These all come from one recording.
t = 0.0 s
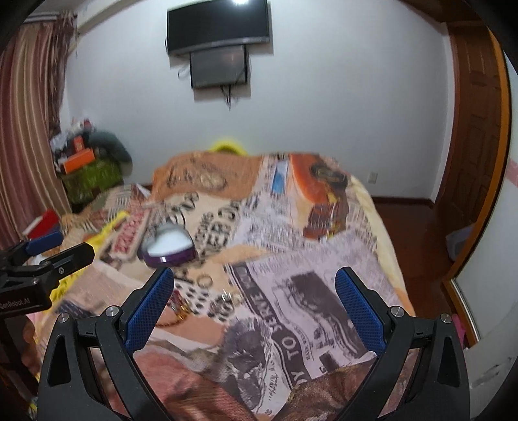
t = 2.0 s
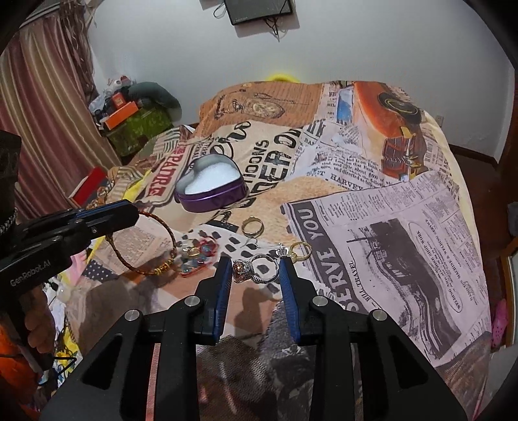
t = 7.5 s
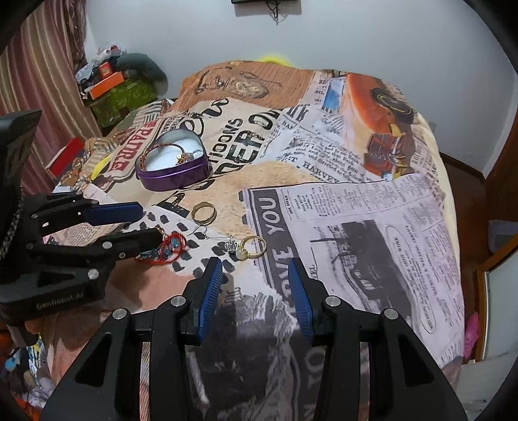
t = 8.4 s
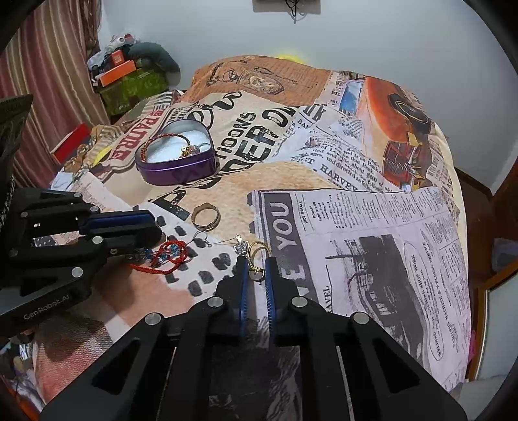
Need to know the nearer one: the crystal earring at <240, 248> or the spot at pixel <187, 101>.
The crystal earring at <240, 248>.
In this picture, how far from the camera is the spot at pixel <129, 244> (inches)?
4.3 inches.
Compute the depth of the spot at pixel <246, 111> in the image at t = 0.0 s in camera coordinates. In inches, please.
51.5 inches.
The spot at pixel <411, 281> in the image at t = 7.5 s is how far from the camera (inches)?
5.9 inches.
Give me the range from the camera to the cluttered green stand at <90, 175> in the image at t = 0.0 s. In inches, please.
46.8 inches.
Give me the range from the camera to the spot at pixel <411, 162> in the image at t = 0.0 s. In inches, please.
53.7 inches.
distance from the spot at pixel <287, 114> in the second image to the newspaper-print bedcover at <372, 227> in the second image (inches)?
17.4 inches.
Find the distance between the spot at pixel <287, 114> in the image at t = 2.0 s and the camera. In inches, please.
20.4 inches.
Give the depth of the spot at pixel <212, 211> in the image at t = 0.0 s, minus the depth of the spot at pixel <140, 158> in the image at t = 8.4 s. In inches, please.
9.6 inches.
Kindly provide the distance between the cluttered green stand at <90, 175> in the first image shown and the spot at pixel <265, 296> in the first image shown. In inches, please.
65.4 inches.
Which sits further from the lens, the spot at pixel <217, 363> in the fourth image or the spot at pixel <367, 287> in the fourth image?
The spot at pixel <367, 287> in the fourth image.
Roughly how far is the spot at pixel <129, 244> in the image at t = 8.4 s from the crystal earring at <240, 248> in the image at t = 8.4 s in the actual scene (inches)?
3.0 inches.
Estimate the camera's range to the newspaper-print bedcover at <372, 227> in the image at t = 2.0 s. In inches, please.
7.7 inches.
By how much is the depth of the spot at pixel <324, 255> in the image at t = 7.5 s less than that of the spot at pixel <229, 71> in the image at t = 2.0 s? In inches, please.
40.3 inches.
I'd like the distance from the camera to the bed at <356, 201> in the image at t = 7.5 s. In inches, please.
8.4 inches.
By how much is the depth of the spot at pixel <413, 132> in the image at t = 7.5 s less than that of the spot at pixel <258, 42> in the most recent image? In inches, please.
23.4 inches.
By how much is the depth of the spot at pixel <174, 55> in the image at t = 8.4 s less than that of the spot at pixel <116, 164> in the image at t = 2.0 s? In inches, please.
14.3 inches.
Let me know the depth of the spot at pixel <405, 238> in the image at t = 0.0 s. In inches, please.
48.6 inches.
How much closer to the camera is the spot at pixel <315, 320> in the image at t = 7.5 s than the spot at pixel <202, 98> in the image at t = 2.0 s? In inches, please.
53.0 inches.
